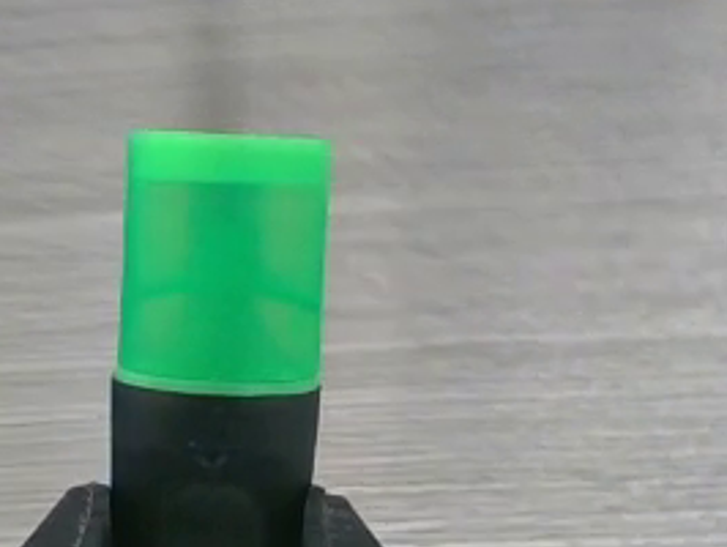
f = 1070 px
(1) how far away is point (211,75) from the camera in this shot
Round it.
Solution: It's roughly 9 inches from the lens.
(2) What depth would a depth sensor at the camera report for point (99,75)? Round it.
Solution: Its depth is about 9 inches.
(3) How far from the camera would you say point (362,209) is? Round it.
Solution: That's 9 inches.
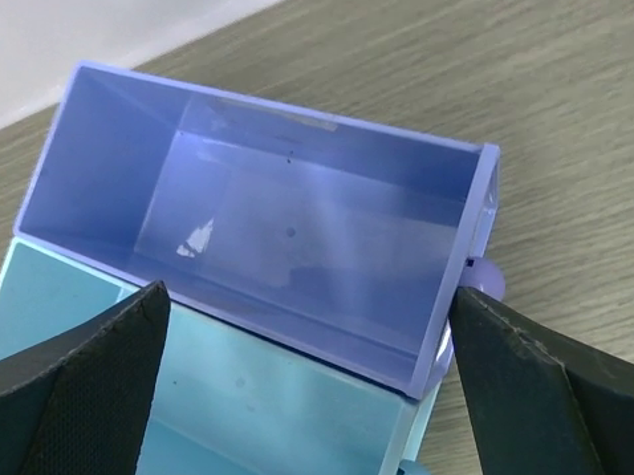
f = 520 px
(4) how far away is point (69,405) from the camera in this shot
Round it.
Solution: It's roughly 4 inches from the lens.
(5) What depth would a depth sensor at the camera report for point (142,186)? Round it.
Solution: Its depth is about 10 inches.
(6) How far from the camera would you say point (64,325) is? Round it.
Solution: That's 8 inches.
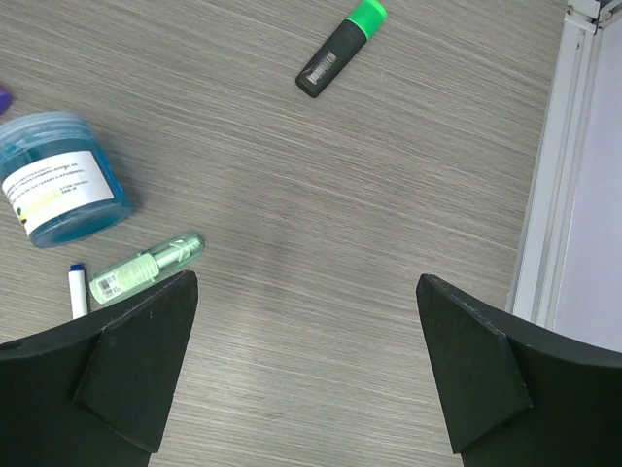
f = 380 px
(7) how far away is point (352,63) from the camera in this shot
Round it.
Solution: It's roughly 14 inches from the lens.
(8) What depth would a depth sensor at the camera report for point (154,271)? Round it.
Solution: Its depth is about 11 inches.
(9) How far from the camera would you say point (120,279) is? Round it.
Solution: That's 11 inches.
